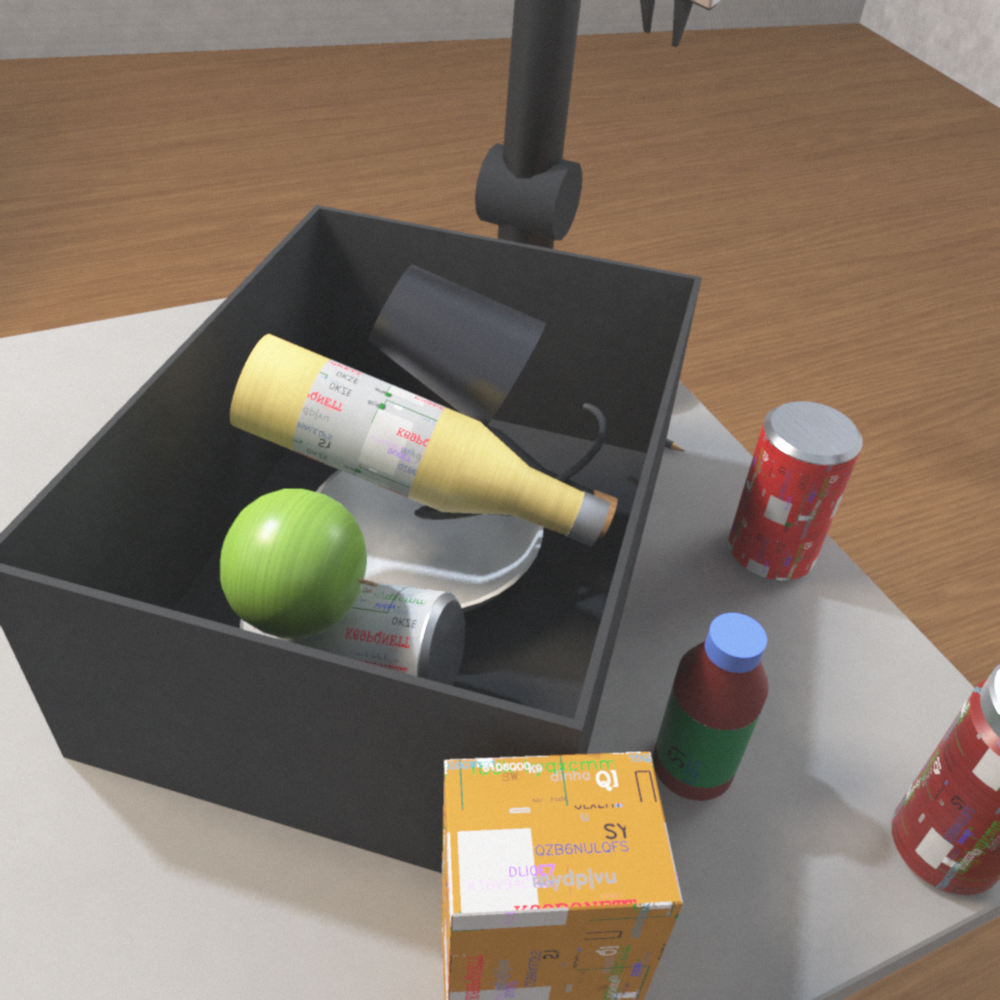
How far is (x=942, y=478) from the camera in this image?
1.92m

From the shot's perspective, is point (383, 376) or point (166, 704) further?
point (383, 376)

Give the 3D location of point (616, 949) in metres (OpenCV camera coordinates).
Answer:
(0.048, 0.185, 0.395)

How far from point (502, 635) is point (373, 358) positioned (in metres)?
0.29

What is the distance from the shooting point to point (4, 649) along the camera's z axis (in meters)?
0.63

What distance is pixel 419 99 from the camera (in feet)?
10.53

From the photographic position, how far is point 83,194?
2602 millimetres

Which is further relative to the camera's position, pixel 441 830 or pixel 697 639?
pixel 697 639

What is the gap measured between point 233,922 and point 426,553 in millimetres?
282

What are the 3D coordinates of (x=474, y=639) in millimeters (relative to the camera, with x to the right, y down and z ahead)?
(-17, 95, 653)

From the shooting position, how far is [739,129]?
10.377ft

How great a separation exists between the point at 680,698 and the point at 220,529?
1.175ft

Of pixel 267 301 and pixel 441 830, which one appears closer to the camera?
pixel 441 830

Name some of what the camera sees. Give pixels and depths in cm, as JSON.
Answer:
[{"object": "bottle", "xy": [712, 709], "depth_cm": 51.7}, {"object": "box", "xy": [555, 878], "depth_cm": 37.4}]

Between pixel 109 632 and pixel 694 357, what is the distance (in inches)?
73.62

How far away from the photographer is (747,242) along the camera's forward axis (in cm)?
259.5

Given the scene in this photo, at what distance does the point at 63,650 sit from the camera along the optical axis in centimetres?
48.9

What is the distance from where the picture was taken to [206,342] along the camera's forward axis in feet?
2.03
